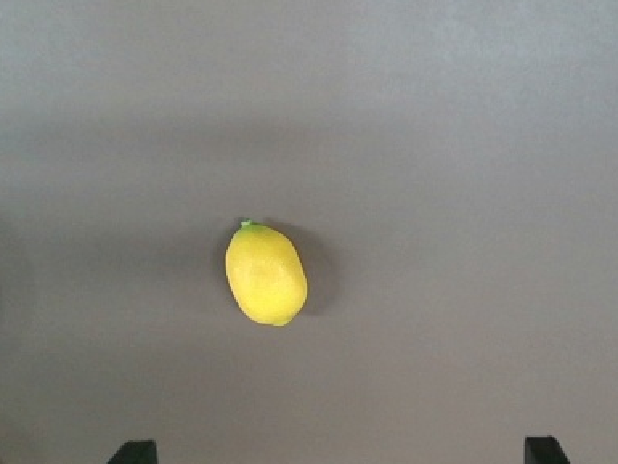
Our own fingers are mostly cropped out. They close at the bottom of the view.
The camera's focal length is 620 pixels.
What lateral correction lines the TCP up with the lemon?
About 8 centimetres to the left, I think.
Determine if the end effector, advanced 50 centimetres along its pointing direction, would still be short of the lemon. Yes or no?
No.
